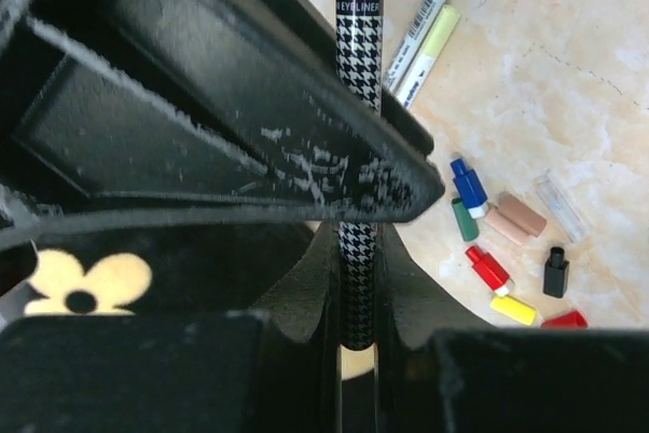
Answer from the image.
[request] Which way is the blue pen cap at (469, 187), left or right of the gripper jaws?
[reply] right
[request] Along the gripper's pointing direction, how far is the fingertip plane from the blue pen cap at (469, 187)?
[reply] roughly 0.113 m
